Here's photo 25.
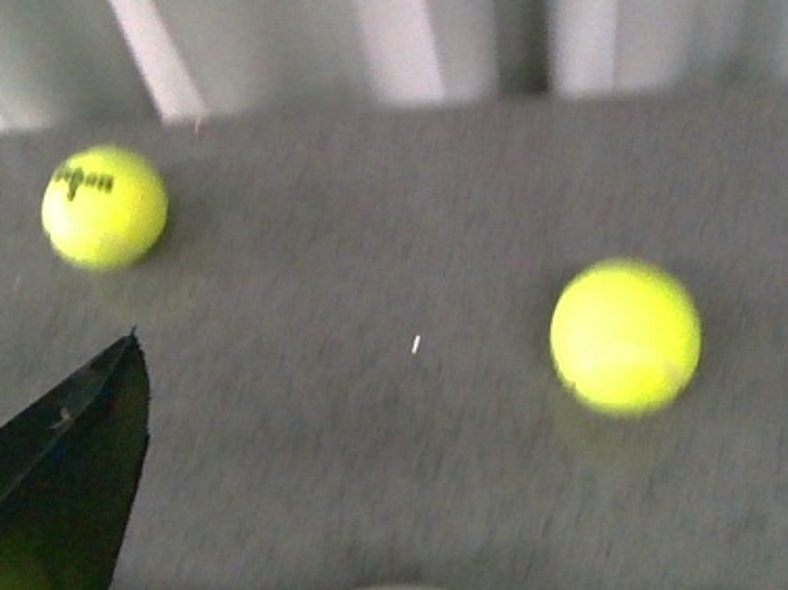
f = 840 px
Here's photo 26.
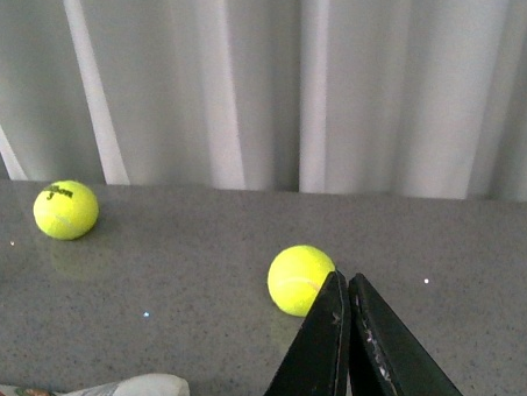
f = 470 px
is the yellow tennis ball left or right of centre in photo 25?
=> Right
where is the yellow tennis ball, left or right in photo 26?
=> Left
